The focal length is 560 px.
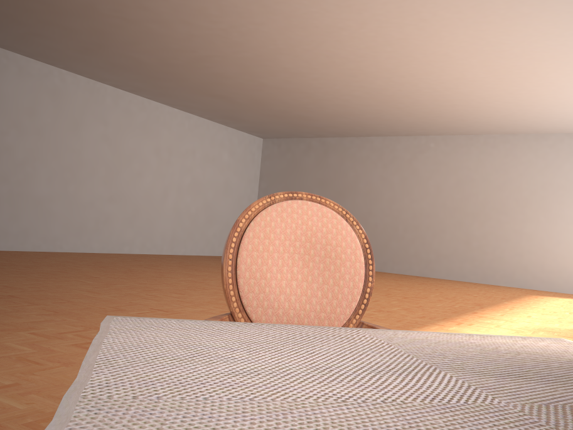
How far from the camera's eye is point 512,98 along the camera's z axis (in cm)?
1130

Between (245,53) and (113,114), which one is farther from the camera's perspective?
(113,114)

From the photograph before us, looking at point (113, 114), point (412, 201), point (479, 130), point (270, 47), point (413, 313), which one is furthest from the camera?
point (412, 201)

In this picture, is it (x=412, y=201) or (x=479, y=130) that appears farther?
(x=412, y=201)

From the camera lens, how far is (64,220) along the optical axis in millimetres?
12530

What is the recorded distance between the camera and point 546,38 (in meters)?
8.09

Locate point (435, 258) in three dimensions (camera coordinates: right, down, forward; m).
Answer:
(4.16, 1.22, 15.43)

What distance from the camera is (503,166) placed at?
578 inches

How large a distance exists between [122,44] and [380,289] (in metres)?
6.43

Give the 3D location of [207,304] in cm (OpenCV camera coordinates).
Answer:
(-86, 97, 602)

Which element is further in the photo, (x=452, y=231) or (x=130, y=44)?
(x=452, y=231)

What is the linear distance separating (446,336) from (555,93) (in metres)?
11.3

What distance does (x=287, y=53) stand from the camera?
983cm

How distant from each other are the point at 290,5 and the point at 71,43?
4.80 m

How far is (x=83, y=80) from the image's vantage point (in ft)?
41.9

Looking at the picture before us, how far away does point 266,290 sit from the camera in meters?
1.31

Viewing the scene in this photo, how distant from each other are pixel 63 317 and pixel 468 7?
617 centimetres

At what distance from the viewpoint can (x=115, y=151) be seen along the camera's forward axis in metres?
13.6

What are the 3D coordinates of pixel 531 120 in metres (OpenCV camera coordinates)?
(5.71, -2.21, 12.95)

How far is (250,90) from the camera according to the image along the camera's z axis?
1263 cm

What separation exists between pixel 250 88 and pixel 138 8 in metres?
4.25

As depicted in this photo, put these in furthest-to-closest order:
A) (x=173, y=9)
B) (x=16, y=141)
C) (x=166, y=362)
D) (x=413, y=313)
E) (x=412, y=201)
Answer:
(x=412, y=201) > (x=16, y=141) > (x=173, y=9) > (x=413, y=313) > (x=166, y=362)

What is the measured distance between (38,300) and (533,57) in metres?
7.99
